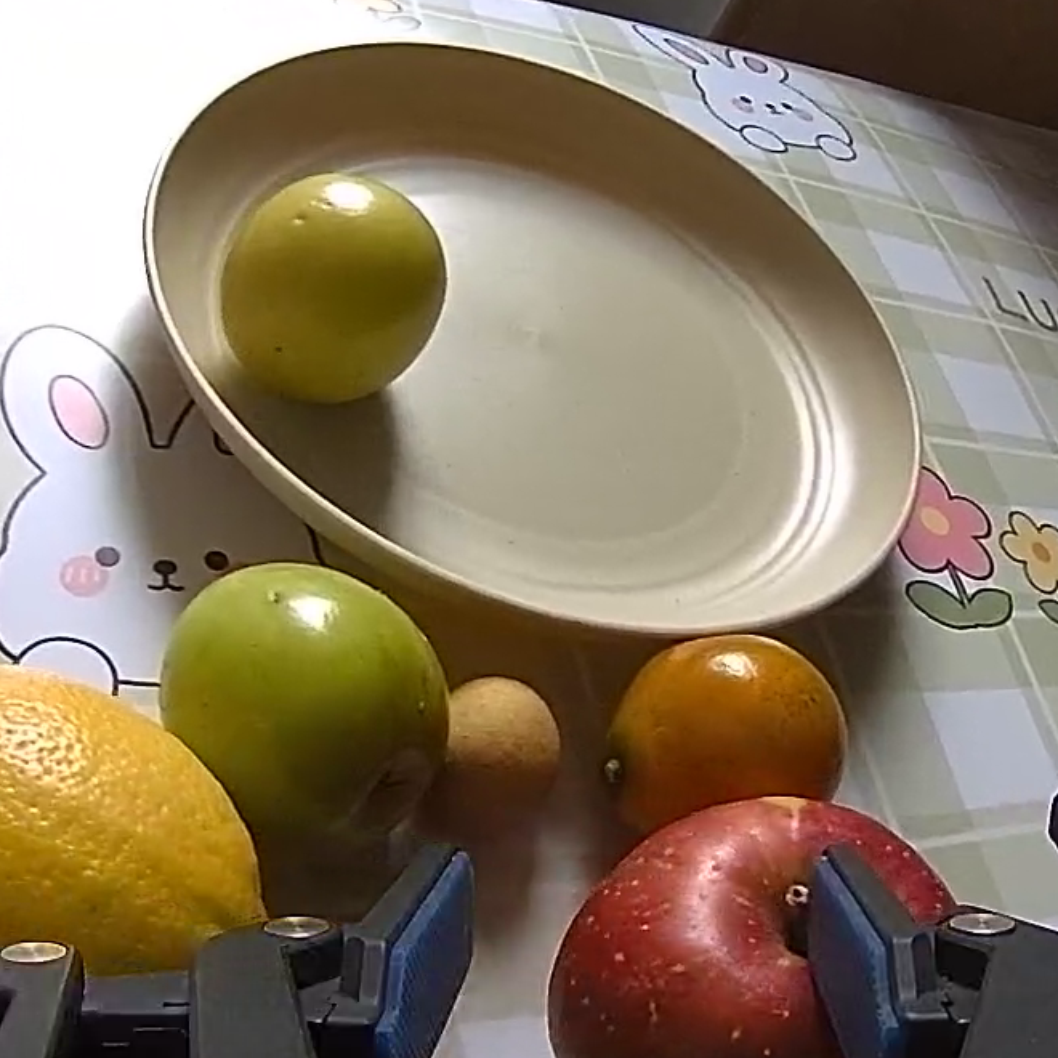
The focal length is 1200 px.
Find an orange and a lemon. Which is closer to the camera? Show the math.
Orange: at (725, 720), depth ≈ 20.7 cm
Lemon: at (4, 807), depth ≈ 12.9 cm
Depths: 12.9 < 20.7
Answer: lemon
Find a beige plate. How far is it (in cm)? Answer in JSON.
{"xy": [654, 424], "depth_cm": 29.3}
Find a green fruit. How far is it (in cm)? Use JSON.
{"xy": [334, 278], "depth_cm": 22.0}
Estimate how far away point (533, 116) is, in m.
0.326
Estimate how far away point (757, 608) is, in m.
0.252
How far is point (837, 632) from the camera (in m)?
0.285
